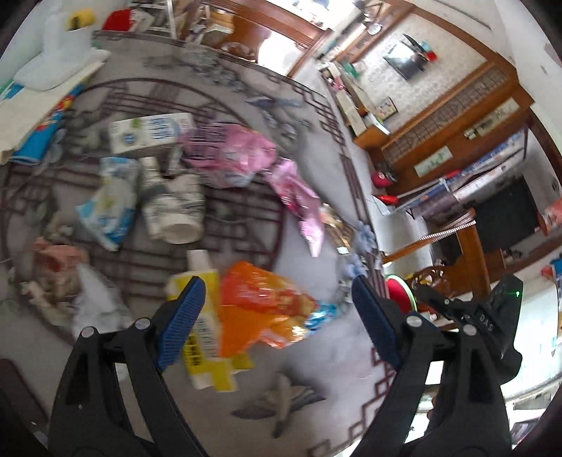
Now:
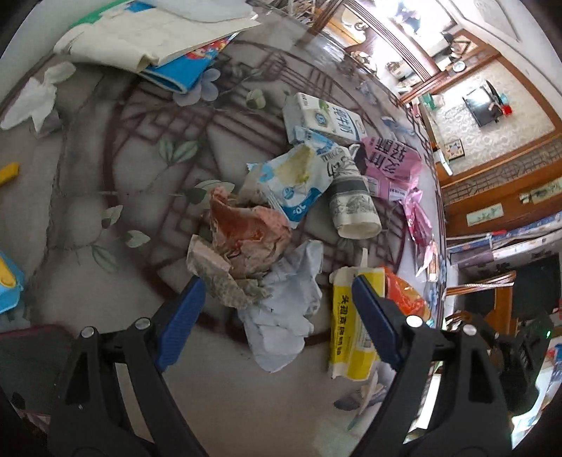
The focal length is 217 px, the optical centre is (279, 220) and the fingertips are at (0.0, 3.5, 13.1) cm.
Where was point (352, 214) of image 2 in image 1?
[156, 222]
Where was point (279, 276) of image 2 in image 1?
[80, 296]
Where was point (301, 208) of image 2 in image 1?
[122, 230]
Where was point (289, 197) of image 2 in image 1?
[104, 224]
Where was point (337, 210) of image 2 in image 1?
[145, 222]
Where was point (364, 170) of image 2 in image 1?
[189, 167]
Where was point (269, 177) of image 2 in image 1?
[91, 212]
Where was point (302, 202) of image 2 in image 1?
[120, 224]
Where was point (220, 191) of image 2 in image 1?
[38, 240]
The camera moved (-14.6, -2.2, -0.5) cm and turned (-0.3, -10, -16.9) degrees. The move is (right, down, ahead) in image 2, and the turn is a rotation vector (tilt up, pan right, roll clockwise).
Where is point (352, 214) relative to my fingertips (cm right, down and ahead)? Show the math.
Match in image 1: (156, 222)
Lens distortion: too large to triangulate
Depth ≈ 19.9 cm
Right of the camera ≈ 6.9 cm
Down from the camera ≈ -0.5 cm
Offset = (right, down, depth) − fingertips = (6.9, -0.5, 19.9) − (0.0, 3.5, 13.1) = (6.9, -4.0, 6.8) cm
Would closing now pinch that exact spot? no
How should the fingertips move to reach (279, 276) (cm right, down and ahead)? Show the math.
Match in image 1: (80, 296)
Lens distortion: too large to triangulate
Depth ≈ 13.7 cm
Right of the camera = (x − centre x) × depth ÷ focal length = (279 − 279) × 13.7 ÷ 217 = 0.0 cm
Down from the camera = (y − centre y) × depth ÷ focal length = (276 − 220) × 13.7 ÷ 217 = 3.5 cm
Offset = (right, down, depth) − fingertips = (0.0, 3.5, 13.7) − (0.0, 3.5, 13.1) = (0.0, 0.0, 0.6) cm
Would closing now pinch that exact spot? maybe
